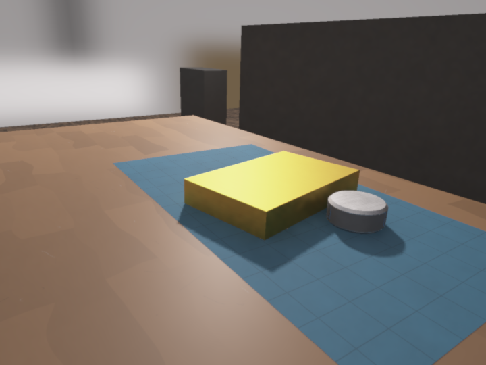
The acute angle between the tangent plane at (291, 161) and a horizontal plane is 0°.
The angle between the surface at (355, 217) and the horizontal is 90°.
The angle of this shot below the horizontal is 20°.
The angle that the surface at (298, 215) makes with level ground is 90°.
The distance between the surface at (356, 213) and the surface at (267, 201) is 12 cm.
